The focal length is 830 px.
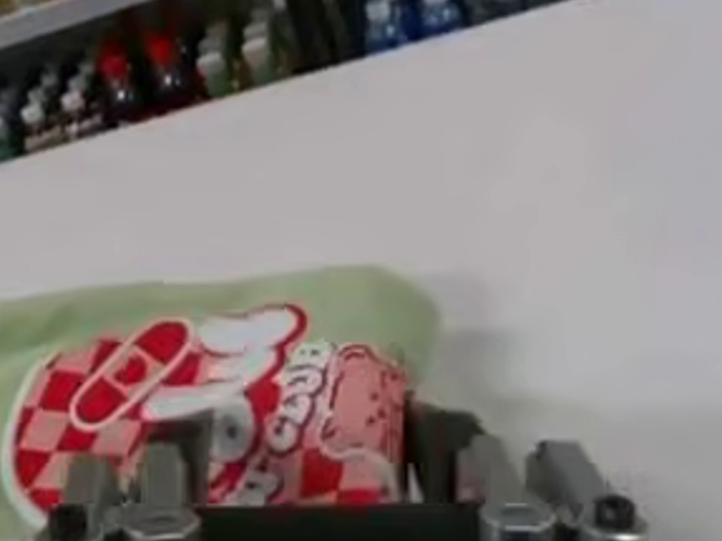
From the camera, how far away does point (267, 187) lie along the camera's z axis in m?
0.40

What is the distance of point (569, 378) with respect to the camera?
0.859 ft

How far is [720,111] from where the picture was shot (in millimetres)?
348

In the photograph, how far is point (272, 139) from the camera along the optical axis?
0.43 m

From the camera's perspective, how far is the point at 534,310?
28.8 centimetres

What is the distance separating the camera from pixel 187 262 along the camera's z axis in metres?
0.36

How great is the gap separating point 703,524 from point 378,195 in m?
0.20

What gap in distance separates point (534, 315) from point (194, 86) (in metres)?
1.02

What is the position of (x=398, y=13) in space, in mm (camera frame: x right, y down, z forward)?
(52, -372, 1207)

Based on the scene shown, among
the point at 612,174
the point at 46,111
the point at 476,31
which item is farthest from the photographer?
the point at 46,111

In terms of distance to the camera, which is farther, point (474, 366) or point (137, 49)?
point (137, 49)

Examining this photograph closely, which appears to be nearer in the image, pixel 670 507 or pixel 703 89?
pixel 670 507

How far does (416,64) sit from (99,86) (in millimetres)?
935

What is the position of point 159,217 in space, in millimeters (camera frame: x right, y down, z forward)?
(-99, -26, 401)

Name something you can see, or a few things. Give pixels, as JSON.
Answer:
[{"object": "printed cloth", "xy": [162, 383]}]

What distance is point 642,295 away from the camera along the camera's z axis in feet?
0.92

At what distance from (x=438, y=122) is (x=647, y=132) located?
9.6 centimetres

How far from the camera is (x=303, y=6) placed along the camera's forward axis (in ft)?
3.47
